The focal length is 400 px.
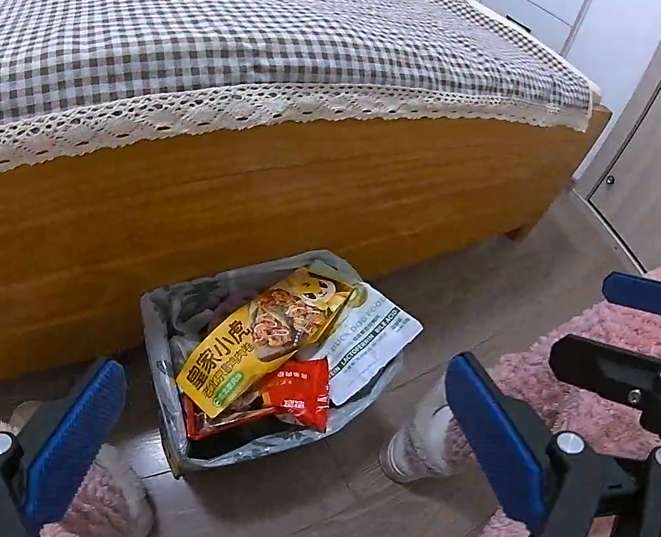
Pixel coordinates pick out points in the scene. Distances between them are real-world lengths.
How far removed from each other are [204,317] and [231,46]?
0.950 feet

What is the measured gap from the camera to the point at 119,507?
1.103 feet

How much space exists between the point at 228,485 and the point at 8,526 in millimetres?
521

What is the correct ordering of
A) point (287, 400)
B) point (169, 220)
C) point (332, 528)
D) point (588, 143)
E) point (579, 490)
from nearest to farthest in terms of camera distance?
1. point (579, 490)
2. point (169, 220)
3. point (287, 400)
4. point (332, 528)
5. point (588, 143)

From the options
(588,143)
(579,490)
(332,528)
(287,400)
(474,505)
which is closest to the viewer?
(579,490)

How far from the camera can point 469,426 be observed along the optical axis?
0.098 metres

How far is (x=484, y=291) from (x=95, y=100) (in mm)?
814

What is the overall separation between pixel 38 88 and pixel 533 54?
2.438 feet

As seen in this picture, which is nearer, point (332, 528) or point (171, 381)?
point (171, 381)

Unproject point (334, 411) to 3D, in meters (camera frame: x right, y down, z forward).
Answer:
(0.006, 0.154, 0.413)

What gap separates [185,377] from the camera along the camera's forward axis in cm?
38.3

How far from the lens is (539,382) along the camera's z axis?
0.368 meters

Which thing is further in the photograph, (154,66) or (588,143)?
(588,143)

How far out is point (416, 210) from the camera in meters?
0.567

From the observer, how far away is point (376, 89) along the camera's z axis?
354 mm

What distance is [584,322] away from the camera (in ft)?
1.150

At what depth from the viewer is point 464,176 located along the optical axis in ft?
1.821

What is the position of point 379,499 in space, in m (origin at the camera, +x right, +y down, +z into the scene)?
(0.082, 0.345, 0.528)

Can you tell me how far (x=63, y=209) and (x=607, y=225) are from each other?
150.4 cm

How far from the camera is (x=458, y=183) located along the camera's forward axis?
0.566 m

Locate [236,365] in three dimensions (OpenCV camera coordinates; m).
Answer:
(-0.092, 0.098, 0.385)

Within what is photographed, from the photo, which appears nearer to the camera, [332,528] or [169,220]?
[169,220]

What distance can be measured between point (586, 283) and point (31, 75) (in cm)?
124.4
